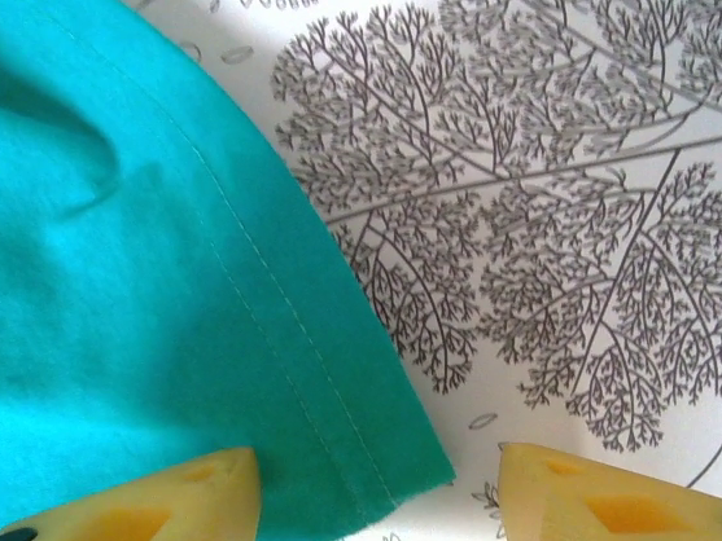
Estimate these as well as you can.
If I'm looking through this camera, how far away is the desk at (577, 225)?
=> 10 centimeters
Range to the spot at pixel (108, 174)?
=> 10 centimeters
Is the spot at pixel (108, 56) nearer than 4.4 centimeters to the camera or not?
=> no
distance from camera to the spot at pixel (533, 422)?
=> 10 centimeters
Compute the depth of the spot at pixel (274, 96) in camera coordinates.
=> 11 centimeters
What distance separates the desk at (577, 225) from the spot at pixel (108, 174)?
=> 9 centimeters
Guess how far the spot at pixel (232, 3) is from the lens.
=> 11 centimeters
